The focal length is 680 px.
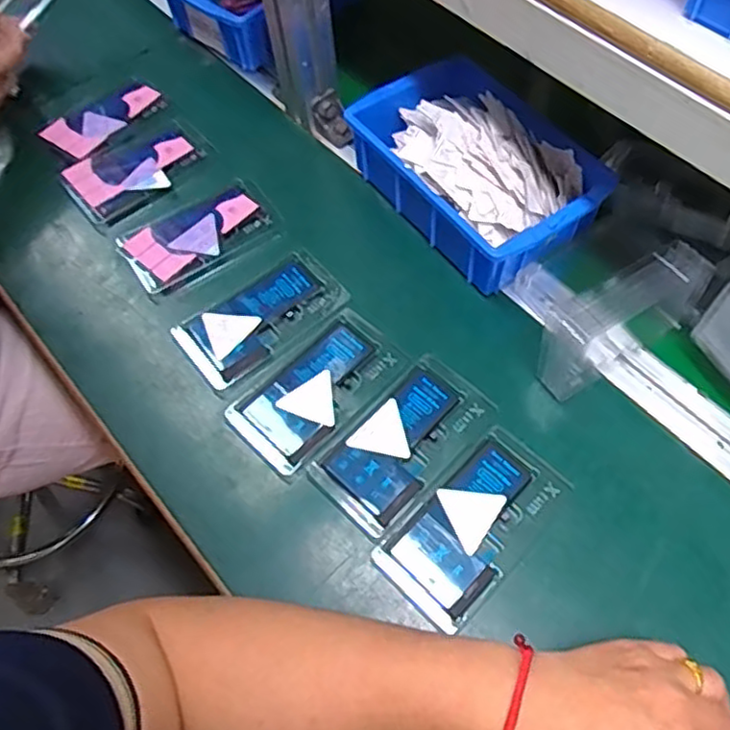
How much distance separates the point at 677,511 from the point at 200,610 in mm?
313

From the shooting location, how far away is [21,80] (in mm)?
635

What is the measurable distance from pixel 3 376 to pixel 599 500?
596mm

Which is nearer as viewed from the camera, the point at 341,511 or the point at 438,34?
the point at 341,511

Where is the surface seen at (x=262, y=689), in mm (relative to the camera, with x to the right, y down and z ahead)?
(-52, 169, 367)

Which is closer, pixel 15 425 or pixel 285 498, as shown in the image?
pixel 285 498

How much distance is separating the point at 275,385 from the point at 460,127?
0.833 feet

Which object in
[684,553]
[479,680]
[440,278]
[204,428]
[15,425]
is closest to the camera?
[479,680]

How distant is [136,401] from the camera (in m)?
0.514

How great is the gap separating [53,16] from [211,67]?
167mm

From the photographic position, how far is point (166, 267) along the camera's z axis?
56.8 centimetres

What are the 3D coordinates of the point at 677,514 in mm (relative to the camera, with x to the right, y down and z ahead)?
(213, 101, 452)

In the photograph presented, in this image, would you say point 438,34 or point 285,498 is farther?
point 438,34

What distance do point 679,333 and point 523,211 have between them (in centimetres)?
15.6

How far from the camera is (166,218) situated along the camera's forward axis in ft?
1.940

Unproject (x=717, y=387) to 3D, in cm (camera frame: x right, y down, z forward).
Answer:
(27.0, 1.7, 50.2)

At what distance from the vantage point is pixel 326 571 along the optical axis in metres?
0.448

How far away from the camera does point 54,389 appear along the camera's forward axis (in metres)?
0.740

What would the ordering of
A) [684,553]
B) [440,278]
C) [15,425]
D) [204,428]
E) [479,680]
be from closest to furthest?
[479,680]
[684,553]
[204,428]
[440,278]
[15,425]

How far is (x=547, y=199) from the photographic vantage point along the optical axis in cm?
52.0

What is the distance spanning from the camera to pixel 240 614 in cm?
39.2

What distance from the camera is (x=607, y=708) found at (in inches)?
13.23

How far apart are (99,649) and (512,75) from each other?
0.788 metres
